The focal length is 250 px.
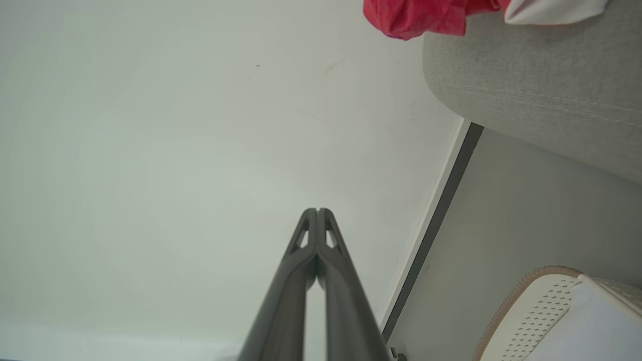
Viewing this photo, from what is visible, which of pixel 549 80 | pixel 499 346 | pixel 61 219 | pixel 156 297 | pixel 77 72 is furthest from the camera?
pixel 156 297

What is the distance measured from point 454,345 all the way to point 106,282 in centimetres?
110.0

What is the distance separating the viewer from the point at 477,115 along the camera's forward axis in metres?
0.282

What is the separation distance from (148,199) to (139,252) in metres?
0.201

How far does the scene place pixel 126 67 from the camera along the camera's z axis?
1.711 ft

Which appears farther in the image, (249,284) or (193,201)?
(249,284)

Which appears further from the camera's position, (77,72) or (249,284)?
(249,284)

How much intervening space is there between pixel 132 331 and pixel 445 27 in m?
1.254

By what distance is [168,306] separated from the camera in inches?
33.79

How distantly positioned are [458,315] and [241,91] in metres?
0.812

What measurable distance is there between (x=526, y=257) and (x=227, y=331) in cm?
97.8

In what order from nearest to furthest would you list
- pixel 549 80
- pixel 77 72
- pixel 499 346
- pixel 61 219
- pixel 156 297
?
pixel 549 80
pixel 499 346
pixel 77 72
pixel 61 219
pixel 156 297

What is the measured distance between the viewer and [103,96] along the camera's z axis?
1.786 feet

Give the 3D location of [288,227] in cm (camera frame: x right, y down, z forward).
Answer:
(-9.4, 8.2, 73.7)

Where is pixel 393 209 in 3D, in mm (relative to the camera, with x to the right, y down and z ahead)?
(225, 27, 734)

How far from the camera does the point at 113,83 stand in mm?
535

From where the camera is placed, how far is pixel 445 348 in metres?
0.694

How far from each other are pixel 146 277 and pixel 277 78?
75.4 cm

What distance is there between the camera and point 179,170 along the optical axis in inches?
25.12

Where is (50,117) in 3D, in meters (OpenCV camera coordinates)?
(-0.644, -0.201, 0.553)

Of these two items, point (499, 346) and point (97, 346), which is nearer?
point (499, 346)

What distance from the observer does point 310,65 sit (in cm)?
54.6

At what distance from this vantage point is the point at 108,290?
2.644ft
